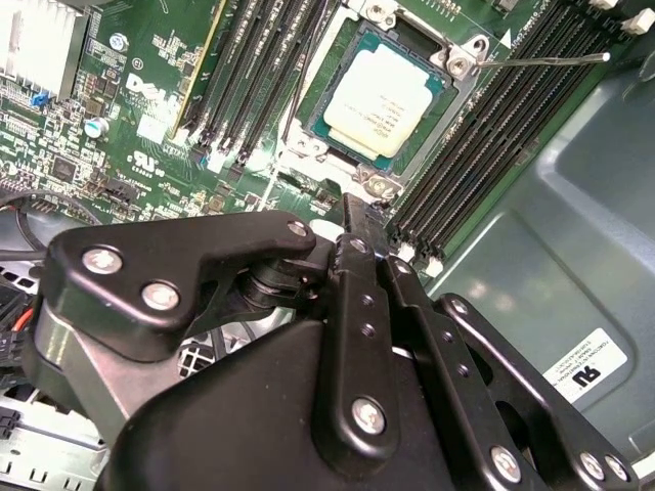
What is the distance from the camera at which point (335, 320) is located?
0.273ft

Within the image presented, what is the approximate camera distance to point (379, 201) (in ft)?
0.75

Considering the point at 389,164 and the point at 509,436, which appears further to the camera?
the point at 389,164

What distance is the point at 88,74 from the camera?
7.71 inches

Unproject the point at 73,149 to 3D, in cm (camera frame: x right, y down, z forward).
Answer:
(-13.6, -5.0, 21.5)

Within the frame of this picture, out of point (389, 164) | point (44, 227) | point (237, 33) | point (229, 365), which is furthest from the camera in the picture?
point (44, 227)

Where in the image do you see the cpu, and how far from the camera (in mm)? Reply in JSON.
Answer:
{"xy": [384, 99], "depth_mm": 195}

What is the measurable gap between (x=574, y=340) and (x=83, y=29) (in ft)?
0.82

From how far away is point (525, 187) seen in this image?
0.22m

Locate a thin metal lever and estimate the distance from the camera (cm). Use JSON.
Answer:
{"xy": [542, 60], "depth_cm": 14.9}

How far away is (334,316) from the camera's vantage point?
0.281ft

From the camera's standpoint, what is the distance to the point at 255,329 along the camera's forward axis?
0.30 metres

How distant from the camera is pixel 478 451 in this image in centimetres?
6.5

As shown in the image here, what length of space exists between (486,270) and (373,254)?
11.9 centimetres

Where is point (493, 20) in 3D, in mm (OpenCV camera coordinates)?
(77, -103, 185)

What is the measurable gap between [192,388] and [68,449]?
21.7cm

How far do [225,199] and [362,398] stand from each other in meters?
0.18

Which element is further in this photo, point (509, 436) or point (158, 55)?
point (158, 55)

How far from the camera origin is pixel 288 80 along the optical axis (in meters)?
0.20
